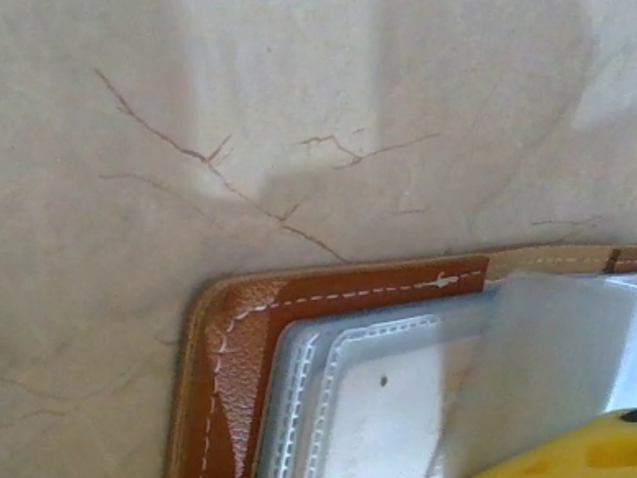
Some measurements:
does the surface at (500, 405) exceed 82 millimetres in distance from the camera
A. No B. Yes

B

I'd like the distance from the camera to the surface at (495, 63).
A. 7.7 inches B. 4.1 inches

B

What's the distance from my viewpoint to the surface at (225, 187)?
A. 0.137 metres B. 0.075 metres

B

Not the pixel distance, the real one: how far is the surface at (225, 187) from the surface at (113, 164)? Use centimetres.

1.5 centimetres

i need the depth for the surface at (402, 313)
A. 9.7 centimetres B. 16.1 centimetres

A

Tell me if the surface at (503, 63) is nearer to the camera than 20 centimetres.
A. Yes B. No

A

